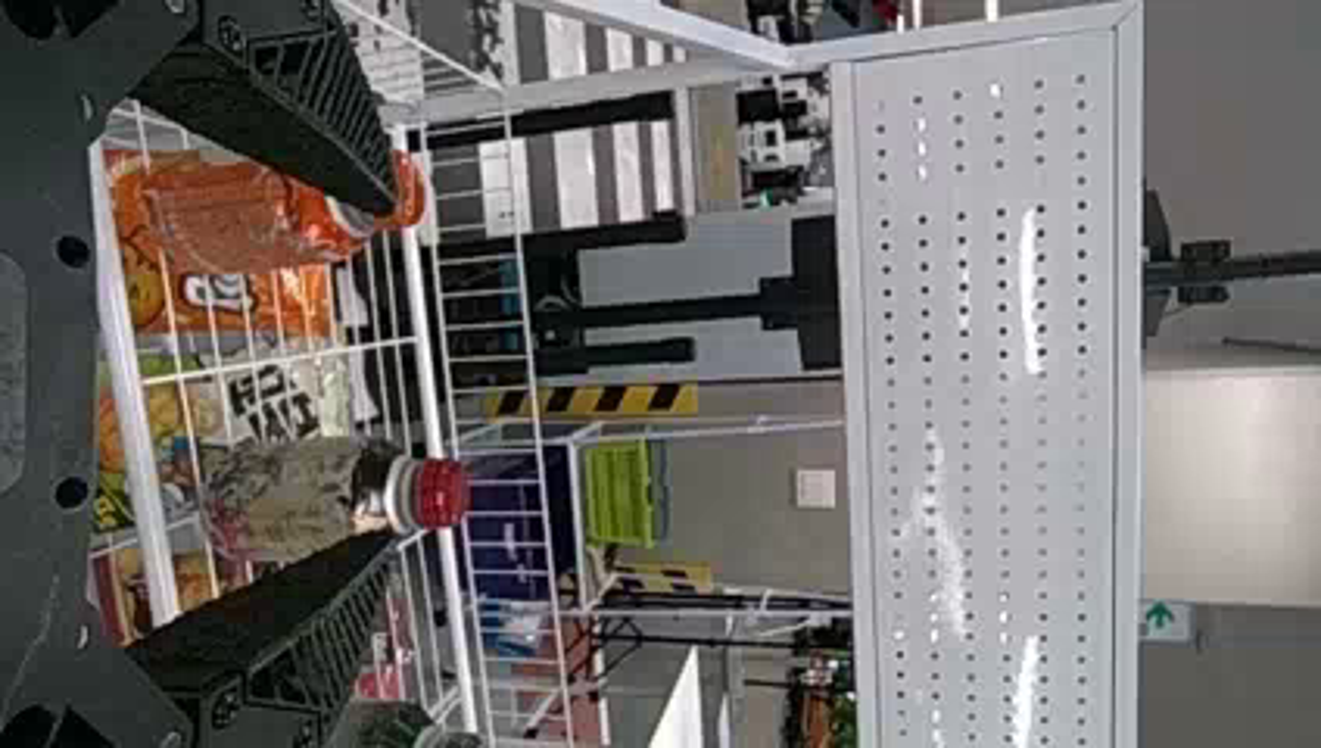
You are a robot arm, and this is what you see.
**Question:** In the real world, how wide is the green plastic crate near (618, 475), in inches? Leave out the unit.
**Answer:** 7.5

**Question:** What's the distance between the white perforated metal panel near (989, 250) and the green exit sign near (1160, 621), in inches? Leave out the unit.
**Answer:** 121.3

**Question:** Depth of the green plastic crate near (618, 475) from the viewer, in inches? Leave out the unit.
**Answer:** 77.8

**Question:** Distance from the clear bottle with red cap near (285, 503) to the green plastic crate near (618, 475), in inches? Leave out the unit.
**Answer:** 65.6

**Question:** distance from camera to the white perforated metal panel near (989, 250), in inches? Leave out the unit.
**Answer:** 18.0

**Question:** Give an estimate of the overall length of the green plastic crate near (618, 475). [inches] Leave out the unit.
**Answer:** 11.5

